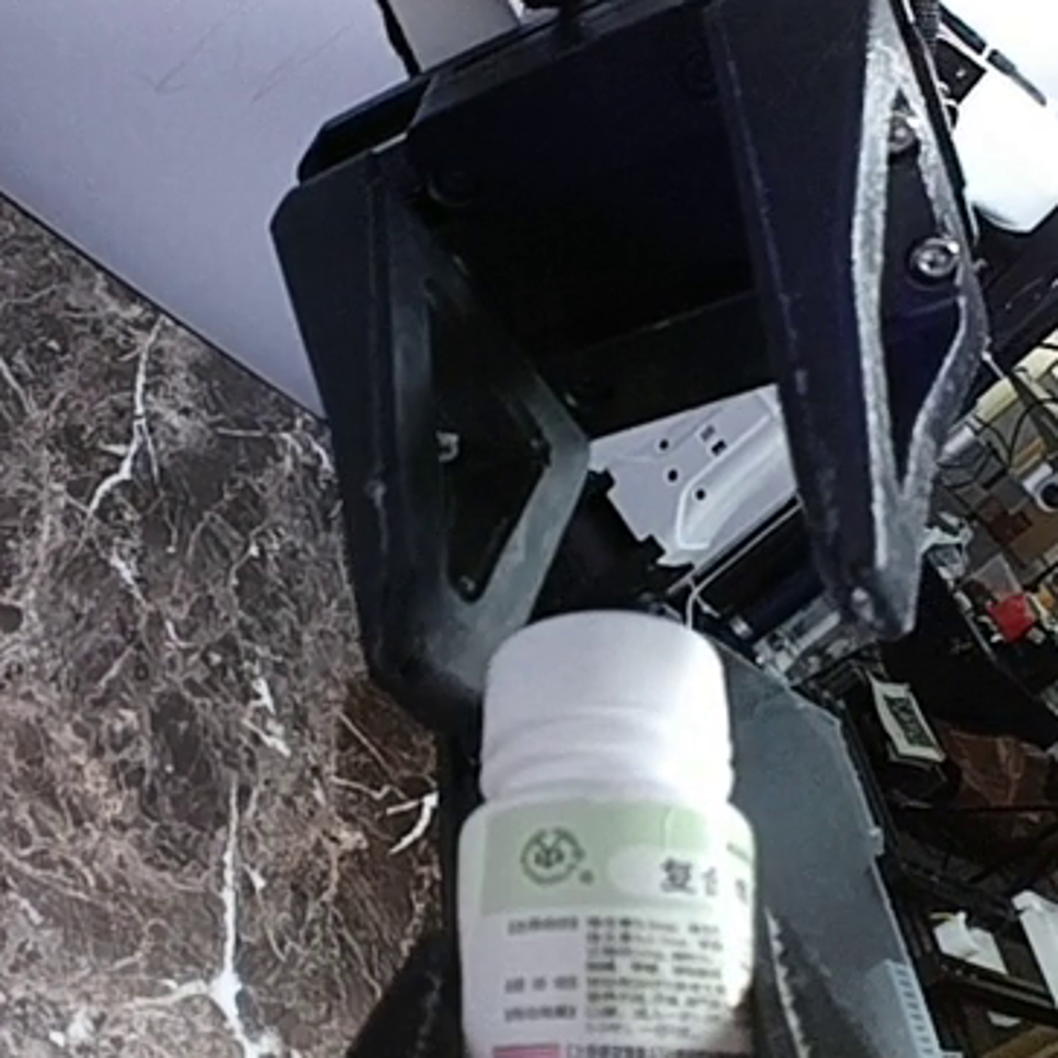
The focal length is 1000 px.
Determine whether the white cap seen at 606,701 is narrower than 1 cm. No
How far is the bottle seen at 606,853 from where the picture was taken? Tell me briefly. Roughly 8.0 cm.
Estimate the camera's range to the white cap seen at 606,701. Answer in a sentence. It's about 9.3 cm away.
